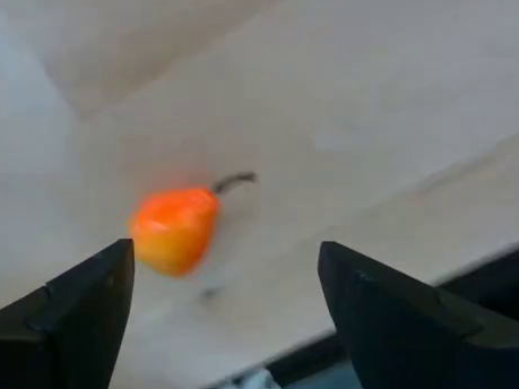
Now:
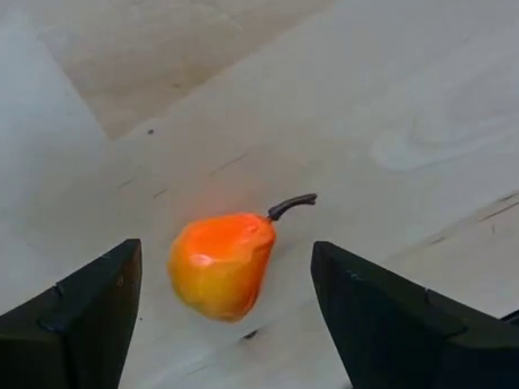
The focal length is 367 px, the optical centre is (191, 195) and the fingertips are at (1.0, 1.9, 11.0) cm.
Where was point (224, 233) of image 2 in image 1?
[176, 205]
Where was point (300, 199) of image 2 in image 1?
[238, 176]
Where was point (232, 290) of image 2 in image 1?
[183, 252]
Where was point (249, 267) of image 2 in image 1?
[198, 233]
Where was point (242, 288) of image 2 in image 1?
[192, 251]
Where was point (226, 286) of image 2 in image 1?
[178, 249]
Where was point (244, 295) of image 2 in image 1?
[194, 256]
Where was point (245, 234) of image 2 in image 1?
[195, 206]
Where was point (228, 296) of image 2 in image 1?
[180, 257]
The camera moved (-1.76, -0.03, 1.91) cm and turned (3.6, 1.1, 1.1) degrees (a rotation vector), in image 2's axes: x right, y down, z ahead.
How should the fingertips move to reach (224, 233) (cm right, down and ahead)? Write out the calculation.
Match in image 1: (176, 205)
Lens distortion: small
Corrected for the turn = (176, 205) rotated by (-3.6, -1.1, -1.1) degrees = (169, 229)
Disparity in x = 169 - 224 = -55 px
Pixels from centre = 169 - 191 = -22 px
Depth = (focal length * move right - pixels from centre * move ahead) / disparity = (367 * (-1.76) - (-22) * 1.91) / (-55) = (-645.92 - (-42.02)) / (-55) = -603.9 / (-55) = 11.0 cm
Right of the camera = (x - centre x) * depth / focal length = (224 - 191) * 11.0 / 367 = 1.0 cm
Down from the camera = (y - centre y) * depth / focal length = (233 - 195) * 11.0 / 367 = 1.1 cm
Offset = (right, down, depth) - fingertips = (1.0, 1.1, 11.0) - (1.0, 1.9, 11.0) = (0.0, -0.8, 0.0) cm
Between the fingers? yes
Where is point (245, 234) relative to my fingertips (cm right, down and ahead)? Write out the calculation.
Match in image 1: (195, 206)
Lens distortion: small
Corrected for the turn = (195, 206) rotated by (-3.6, -1.1, -1.1) degrees = (188, 229)
Disparity in x = 188 - 245 = -57 px
Pixels from centre = 188 - 191 = -3 px
Depth = (focal length * move right - pixels from centre * move ahead) / disparity = (367 * (-1.76) - (-3) * 1.91) / (-57) = (-645.92 - (-5.73)) / (-57) = -640.19 / (-57) = 11.2 cm
Right of the camera = (x - centre x) * depth / focal length = (245 - 191) * 11.2 / 367 = 1.6 cm
Down from the camera = (y - centre y) * depth / focal length = (234 - 195) * 11.2 / 367 = 1.2 cm
Offset = (right, down, depth) - fingertips = (1.6, 1.2, 11.2) - (1.0, 1.9, 11.0) = (0.6, -0.7, 0.2) cm
Between the fingers? yes
